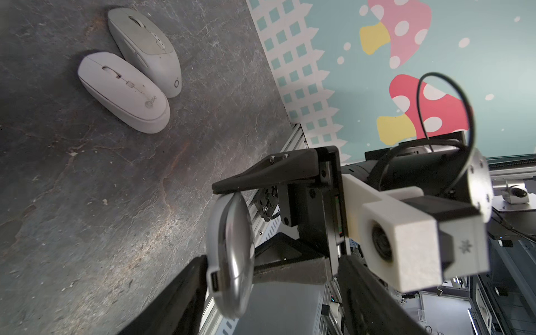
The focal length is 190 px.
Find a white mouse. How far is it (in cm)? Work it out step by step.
Pixel: (114, 81)
Edges: (109, 110), (141, 72)
Size in pixels = √((141 − 109)² + (110 − 72)²) = 50 px
Actual size ≈ 5.8 cm
Depth = focal length × actual size ÷ size in pixels = 190 × 5.8 ÷ 50 = 22.0 cm
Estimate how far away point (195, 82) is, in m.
0.337
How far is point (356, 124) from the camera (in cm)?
64.0
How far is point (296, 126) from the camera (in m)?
0.703
